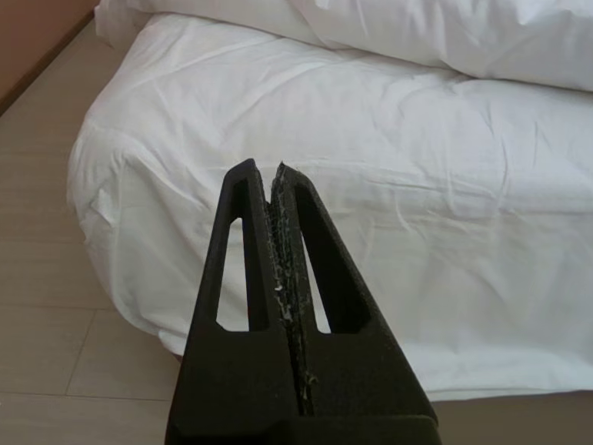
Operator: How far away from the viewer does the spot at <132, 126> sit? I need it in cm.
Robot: about 45.8 cm
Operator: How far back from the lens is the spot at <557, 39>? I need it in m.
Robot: about 0.473 m
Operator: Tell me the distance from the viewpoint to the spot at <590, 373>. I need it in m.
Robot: about 0.566 m
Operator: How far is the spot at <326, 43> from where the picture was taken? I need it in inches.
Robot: about 22.9 in
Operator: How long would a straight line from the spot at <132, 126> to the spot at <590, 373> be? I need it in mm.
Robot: about 535 mm
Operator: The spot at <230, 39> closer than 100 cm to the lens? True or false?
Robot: true
